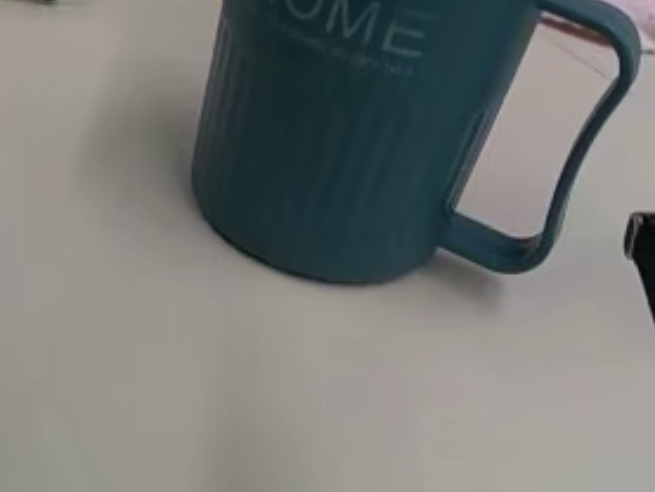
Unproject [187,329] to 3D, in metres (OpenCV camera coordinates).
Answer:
(-0.031, 0.019, 0.211)

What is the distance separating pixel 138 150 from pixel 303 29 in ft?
0.27

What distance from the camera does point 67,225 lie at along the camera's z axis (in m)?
0.23

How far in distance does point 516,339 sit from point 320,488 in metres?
0.08

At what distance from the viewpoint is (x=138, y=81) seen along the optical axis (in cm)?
30.0

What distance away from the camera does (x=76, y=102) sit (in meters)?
0.28

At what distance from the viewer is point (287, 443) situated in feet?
0.63

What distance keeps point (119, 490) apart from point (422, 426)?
67 millimetres

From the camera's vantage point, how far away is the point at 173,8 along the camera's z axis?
0.35 metres

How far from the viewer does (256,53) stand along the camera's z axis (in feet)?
0.70

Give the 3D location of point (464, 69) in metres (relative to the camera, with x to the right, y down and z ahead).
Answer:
(0.030, -0.039, 0.207)

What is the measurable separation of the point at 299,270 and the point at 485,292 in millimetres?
52

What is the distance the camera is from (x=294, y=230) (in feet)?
0.75

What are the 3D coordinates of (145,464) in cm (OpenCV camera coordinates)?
(-3.5, 4.1, 17.9)

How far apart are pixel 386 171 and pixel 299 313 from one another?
0.04m

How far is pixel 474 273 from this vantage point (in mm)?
259

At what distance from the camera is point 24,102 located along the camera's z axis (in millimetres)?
272
